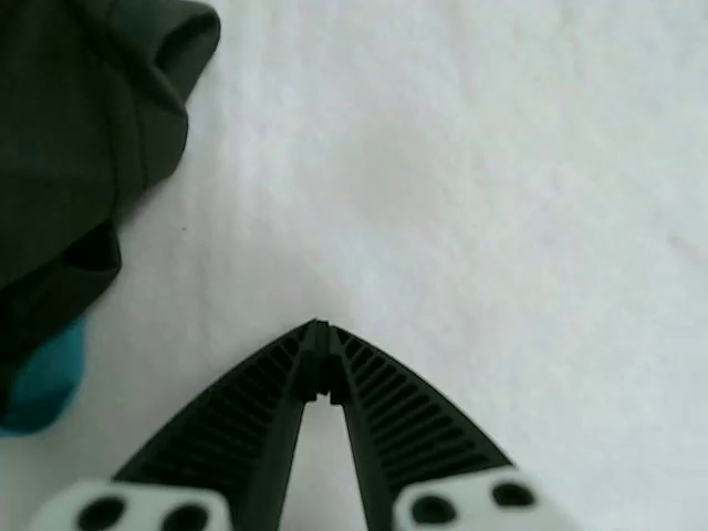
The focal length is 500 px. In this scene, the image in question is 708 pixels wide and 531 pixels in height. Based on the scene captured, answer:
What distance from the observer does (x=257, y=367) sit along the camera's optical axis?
0.107 meters

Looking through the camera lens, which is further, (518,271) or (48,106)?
(518,271)

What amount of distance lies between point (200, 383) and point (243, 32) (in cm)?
9.1

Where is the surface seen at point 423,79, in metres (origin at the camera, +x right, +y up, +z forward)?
(0.016, 0.044, 0.118)

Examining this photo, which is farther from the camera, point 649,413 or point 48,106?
point 649,413

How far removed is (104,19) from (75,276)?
5.6cm

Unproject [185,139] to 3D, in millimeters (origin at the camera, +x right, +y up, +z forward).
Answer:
(-40, 30, 120)

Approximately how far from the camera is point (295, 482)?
5.36 inches

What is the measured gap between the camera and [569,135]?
116mm

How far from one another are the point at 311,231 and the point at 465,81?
5.1 cm

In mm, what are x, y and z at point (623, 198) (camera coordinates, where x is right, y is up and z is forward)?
(63, 16, 117)

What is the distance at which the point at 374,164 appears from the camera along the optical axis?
0.122 metres

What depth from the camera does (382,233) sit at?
0.125 meters

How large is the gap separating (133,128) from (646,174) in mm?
115

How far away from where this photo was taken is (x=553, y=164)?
0.118 metres

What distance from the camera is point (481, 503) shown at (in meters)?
0.072

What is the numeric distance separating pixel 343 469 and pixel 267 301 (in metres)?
0.050

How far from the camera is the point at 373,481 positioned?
8.0 centimetres

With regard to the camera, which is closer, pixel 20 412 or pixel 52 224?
pixel 52 224

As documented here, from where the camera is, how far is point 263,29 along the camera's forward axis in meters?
0.121

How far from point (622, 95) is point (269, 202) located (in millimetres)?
86
